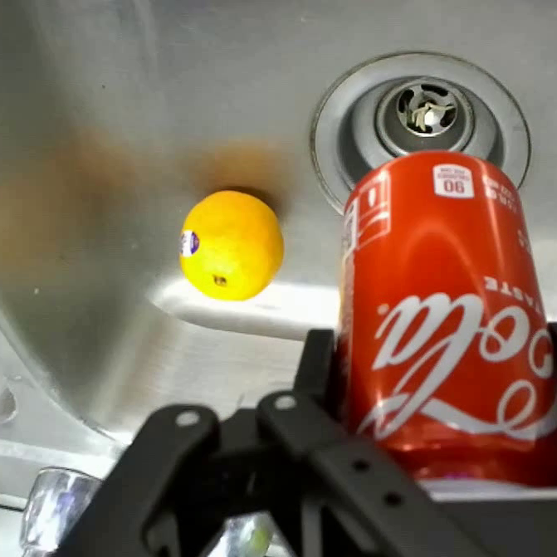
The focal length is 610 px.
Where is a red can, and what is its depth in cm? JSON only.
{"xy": [437, 248], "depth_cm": 14.6}
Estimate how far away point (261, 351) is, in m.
0.397
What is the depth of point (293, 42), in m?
0.284
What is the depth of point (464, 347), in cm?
13.1
